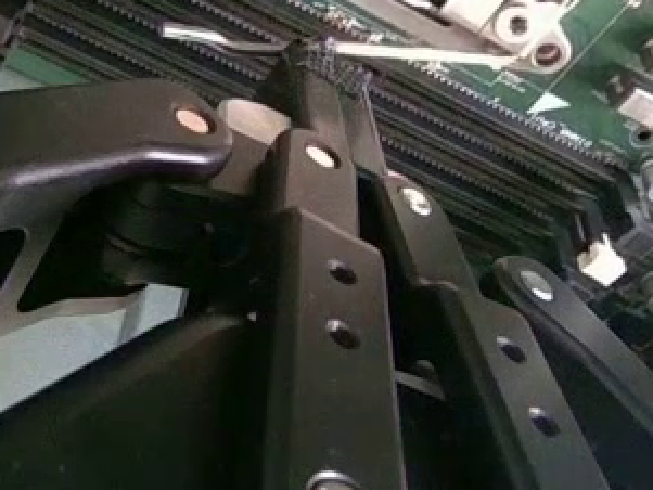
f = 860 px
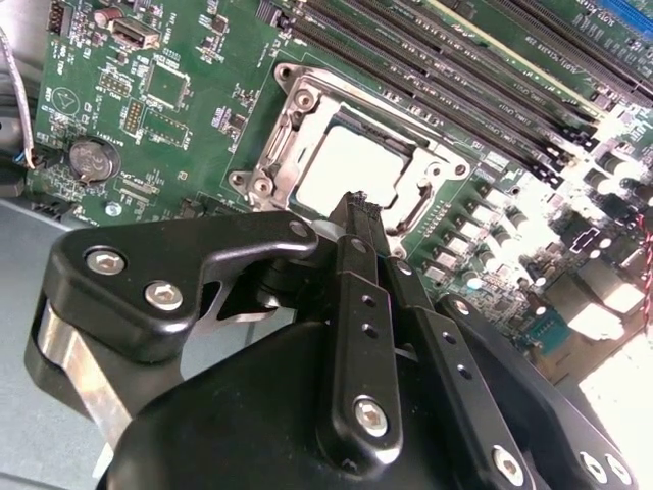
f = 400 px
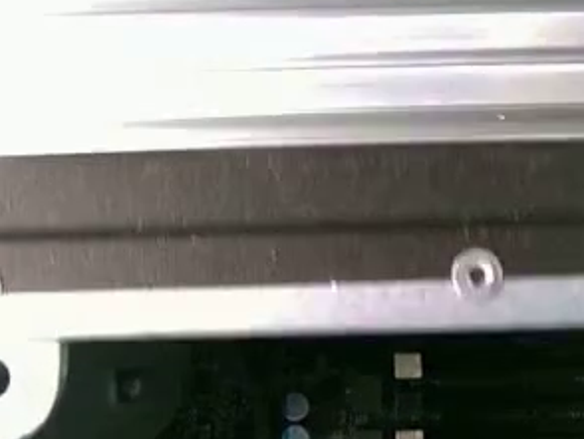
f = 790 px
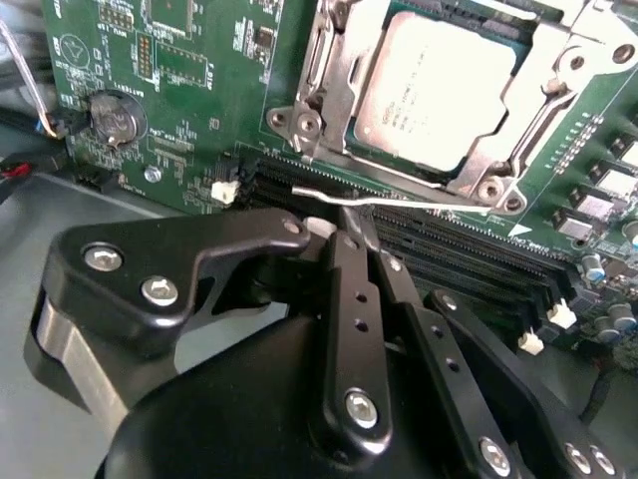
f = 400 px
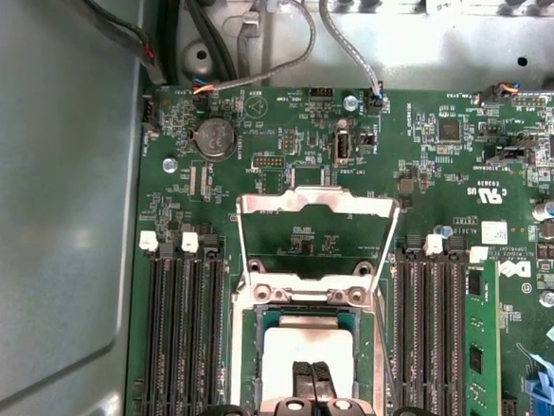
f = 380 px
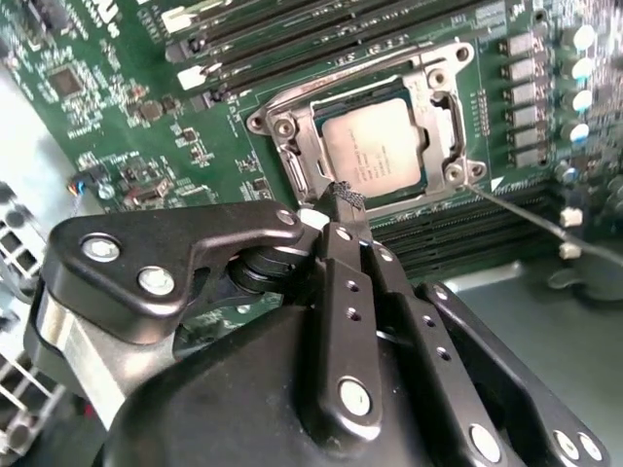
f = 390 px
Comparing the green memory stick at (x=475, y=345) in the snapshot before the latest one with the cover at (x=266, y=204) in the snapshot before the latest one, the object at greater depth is the green memory stick.
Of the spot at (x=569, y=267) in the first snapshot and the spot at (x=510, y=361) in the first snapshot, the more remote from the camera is the spot at (x=569, y=267) in the first snapshot.
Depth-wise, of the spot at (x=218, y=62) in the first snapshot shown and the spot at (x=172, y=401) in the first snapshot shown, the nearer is the spot at (x=172, y=401) in the first snapshot shown.
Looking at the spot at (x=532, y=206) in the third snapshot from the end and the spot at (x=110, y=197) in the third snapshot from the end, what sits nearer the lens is the spot at (x=532, y=206) in the third snapshot from the end.
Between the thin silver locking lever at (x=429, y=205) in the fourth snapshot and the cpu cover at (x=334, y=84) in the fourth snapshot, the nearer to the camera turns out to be the cpu cover.
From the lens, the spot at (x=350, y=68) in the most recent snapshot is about 0.16 m away.
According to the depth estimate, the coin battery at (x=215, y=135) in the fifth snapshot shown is 0.19 m from the camera.
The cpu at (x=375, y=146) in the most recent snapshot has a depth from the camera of 0.18 m.
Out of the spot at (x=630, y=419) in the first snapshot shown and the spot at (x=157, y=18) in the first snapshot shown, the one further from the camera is the spot at (x=157, y=18) in the first snapshot shown.
